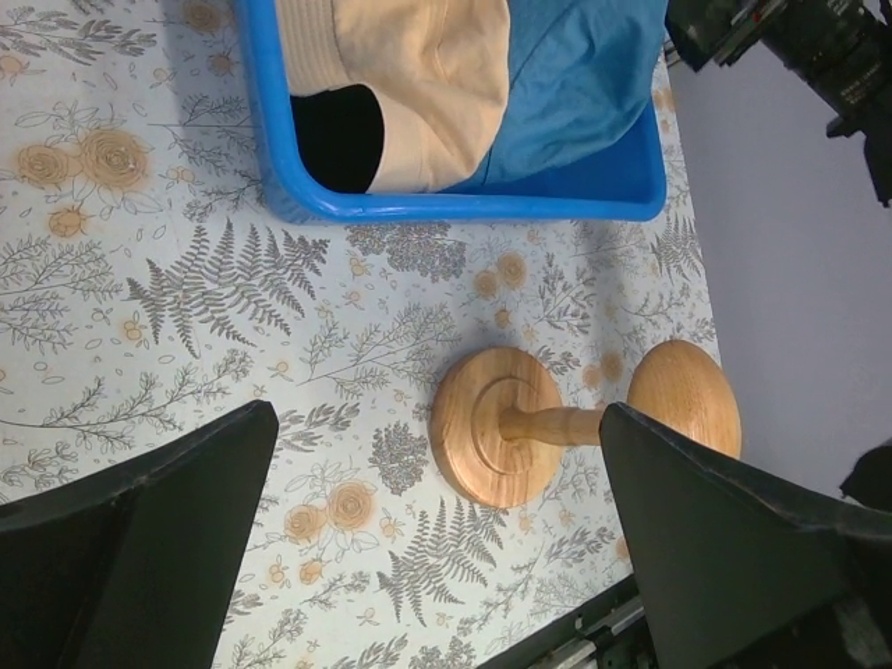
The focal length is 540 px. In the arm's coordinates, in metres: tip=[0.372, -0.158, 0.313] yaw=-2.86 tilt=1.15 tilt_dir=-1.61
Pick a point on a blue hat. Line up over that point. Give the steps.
Blue hat: pixel (583, 56)
Where the gripper would land: (203, 423)
Offset right in the picture ≈ 0.251 m
Offset up in the picture ≈ 0.314 m
Picture right, in the arm's axes = (cos(yaw), sin(yaw)) = (cos(-2.86), sin(-2.86)) = (-0.961, -0.278)
Picture up, in the arm's axes = (-sin(yaw), cos(yaw)) = (0.278, -0.961)
Move = offset right × picture right + offset up × picture up = 0.251 × (-0.961, -0.278) + 0.314 × (0.278, -0.961) = (-0.154, -0.372) m
New position = tip + move = (0.372, -0.158) + (-0.154, -0.372) = (0.218, -0.530) m
Length of the move = √((-0.154)² + (-0.372)²) = 0.403 m
Lined up before the move (within 0.02 m)? 0.403 ≥ 0.02, so no
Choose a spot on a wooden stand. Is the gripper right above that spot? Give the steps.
Wooden stand: pixel (503, 428)
Where the gripper would land: (203, 423)
Offset right in the picture ≈ 0.254 m
Offset up in the picture ≈ -0.002 m
Picture right, in the arm's axes = (cos(yaw), sin(yaw)) = (cos(-2.86), sin(-2.86)) = (-0.961, -0.278)
Picture up, in the arm's axes = (-sin(yaw), cos(yaw)) = (0.278, -0.961)
Move = offset right × picture right + offset up × picture up = 0.254 × (-0.961, -0.278) + (-0.002) × (0.278, -0.961) = (-0.245, -0.069) m
New position = tip + move = (0.372, -0.158) + (-0.245, -0.069) = (0.127, -0.227) m
Length of the move = √((-0.245)² + (-0.069)²) = 0.255 m
Lined up (within 0.02 m)? 0.255 ≥ 0.02, so no
